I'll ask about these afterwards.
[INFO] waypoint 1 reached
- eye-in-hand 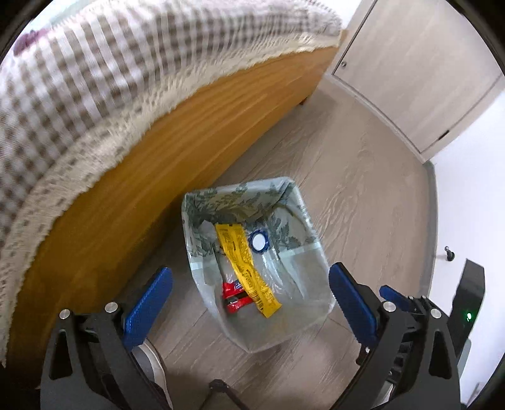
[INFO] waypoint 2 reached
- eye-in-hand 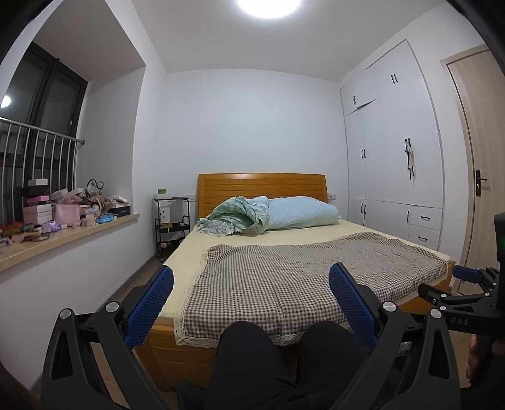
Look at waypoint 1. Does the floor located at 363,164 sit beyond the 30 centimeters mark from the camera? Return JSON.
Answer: {"value": true}
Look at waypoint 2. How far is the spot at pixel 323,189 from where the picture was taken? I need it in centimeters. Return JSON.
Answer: {"value_cm": 255.0}
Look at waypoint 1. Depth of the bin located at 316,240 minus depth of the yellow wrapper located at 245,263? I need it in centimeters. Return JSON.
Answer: {"value_cm": -9.3}
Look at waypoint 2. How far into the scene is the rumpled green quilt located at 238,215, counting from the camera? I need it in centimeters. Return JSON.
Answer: {"value_cm": 162.4}
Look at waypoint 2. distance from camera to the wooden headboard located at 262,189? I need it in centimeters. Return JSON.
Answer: {"value_cm": 244.2}
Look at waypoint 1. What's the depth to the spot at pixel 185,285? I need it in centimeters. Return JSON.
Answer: {"value_cm": 40.6}
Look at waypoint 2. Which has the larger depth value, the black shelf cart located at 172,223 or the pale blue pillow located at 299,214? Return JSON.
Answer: {"value": "black shelf cart"}
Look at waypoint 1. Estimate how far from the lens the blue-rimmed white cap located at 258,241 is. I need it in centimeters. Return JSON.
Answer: {"value_cm": 43.8}
